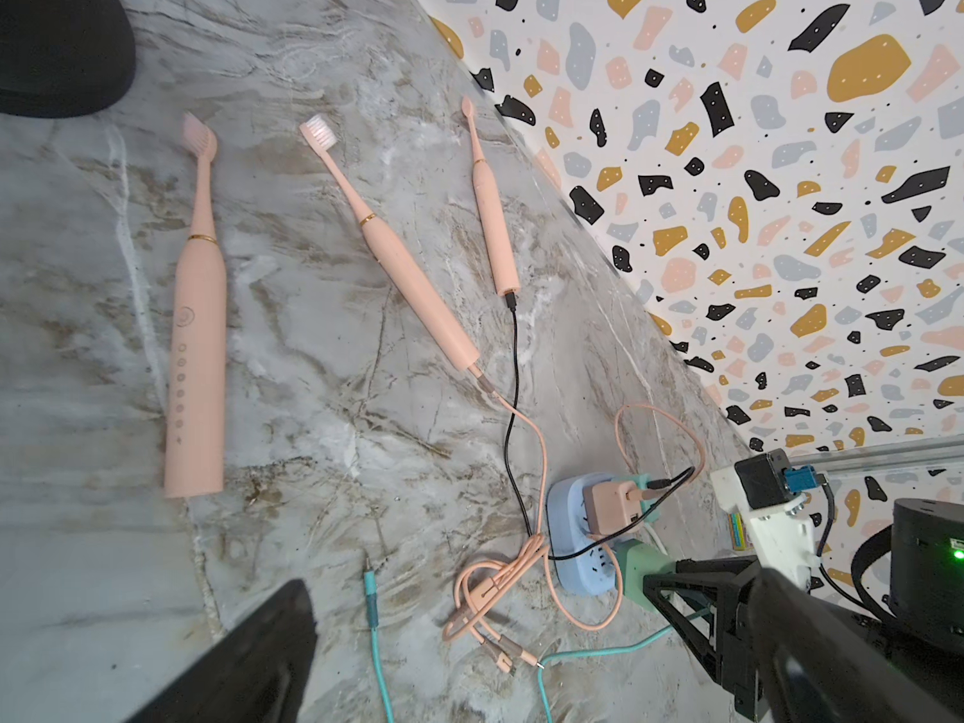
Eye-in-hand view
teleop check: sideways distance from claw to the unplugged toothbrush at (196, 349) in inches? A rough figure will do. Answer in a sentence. The horizontal offset in the image from the tool tip to the unplugged toothbrush at (196, 349) is 7 inches left.
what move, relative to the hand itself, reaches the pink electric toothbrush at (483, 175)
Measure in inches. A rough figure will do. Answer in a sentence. Measured from the fingertips in the gripper frame, the pink electric toothbrush at (483, 175) lies 2 inches left, 2 inches up and 16 inches forward.
